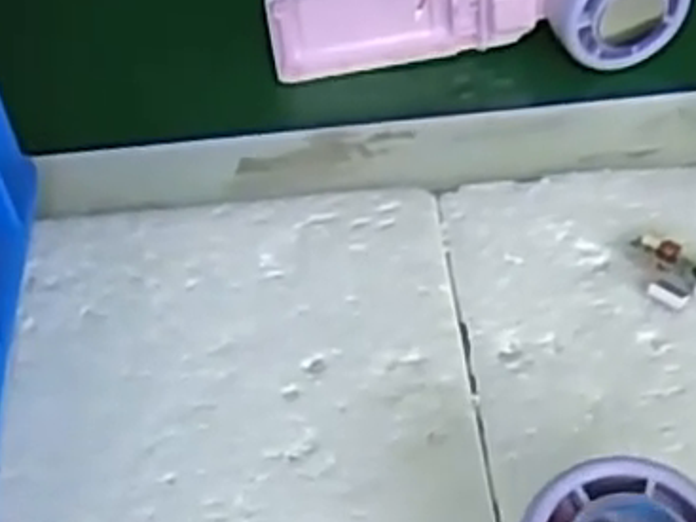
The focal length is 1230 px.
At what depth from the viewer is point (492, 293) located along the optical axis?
41.5cm

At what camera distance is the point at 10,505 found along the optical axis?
37.1cm

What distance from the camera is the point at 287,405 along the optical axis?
38.8cm

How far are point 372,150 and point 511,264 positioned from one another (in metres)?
0.084

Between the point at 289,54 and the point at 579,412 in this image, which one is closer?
the point at 579,412

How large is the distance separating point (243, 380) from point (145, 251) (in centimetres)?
6.6

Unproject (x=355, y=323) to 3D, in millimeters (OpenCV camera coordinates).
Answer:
(3, 21, 409)

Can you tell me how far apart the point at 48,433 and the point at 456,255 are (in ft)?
0.479

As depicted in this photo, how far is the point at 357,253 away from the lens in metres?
0.428

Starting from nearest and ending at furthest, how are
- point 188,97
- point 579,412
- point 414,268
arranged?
1. point 579,412
2. point 414,268
3. point 188,97

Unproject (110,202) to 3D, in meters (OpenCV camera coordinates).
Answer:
(-0.088, -0.022, 0.469)

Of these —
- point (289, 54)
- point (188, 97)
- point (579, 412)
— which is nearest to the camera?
point (579, 412)

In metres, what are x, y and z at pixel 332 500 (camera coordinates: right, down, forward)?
(-0.004, 0.071, 0.365)

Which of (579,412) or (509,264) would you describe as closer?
(579,412)

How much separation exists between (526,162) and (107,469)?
0.646 feet

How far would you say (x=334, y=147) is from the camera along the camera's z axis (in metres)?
0.479

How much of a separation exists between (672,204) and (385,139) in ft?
0.375

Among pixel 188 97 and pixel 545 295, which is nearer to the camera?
pixel 545 295

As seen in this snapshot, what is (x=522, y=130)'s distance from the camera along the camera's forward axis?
484 mm

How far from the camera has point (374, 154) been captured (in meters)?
0.476

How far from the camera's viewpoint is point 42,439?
0.385 metres

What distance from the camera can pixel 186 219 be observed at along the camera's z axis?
1.459ft

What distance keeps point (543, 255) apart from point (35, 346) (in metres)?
0.172
